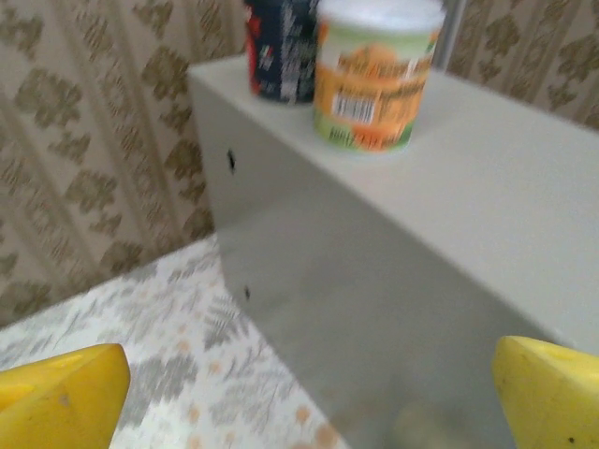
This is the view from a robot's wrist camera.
1. would sliding the dark-blue can at pixel (282, 37) to the right take it further from the gripper?
no
2. Does the gripper lie to the right of the pale lid at pixel (391, 16) in the frame?
no
3. In which vertical direction within the image would the gripper move away from the dark-blue can at pixel (282, 37)?
down
